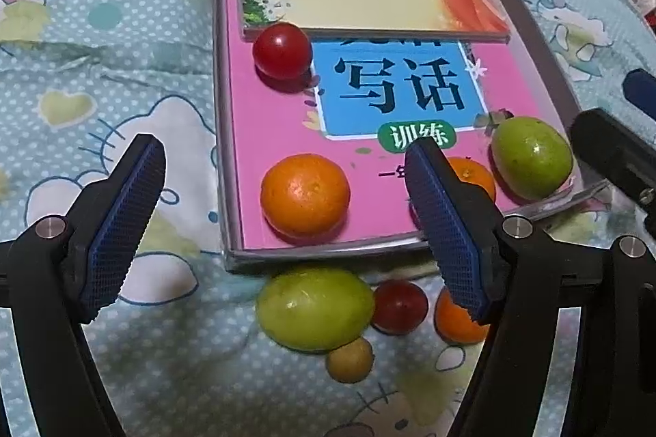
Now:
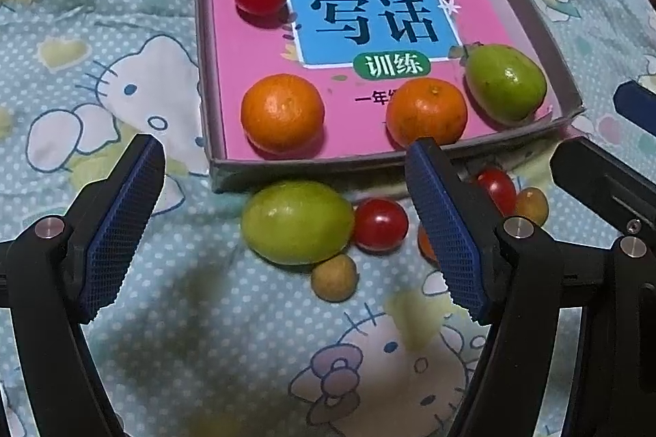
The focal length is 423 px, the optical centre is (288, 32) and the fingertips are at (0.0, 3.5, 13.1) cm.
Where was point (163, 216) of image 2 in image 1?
[175, 302]
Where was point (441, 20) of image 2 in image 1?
[468, 85]
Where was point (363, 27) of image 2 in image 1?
[388, 93]
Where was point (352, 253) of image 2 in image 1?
[367, 334]
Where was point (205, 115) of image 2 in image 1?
[221, 190]
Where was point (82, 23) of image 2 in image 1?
[87, 75]
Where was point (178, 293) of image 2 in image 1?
[188, 380]
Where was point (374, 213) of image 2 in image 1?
[395, 298]
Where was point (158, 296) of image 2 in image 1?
[169, 385]
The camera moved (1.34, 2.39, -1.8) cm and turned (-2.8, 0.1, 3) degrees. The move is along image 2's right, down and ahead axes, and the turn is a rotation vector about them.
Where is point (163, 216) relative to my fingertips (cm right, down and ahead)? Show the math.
Same point in image 1: (175, 302)
Lens distortion: too large to triangulate
Estimated depth ≈ 15.9 cm
Right of the camera ≈ -5.2 cm
Down from the camera ≈ 7.7 cm
Offset = (right, down, depth) − fingertips = (-5.2, 7.7, 15.9) − (0.0, 3.5, 13.1) = (-5.2, 4.2, 2.8) cm
Between the fingers? no
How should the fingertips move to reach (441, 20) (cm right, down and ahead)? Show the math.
Same point in image 1: (468, 85)
Lens distortion: too large to triangulate
Estimated depth ≈ 28.0 cm
Right of the camera ≈ 10.6 cm
Down from the camera ≈ -0.9 cm
Offset = (right, down, depth) − fingertips = (10.6, -0.9, 28.0) − (0.0, 3.5, 13.1) = (10.6, -4.4, 14.9) cm
Between the fingers? no
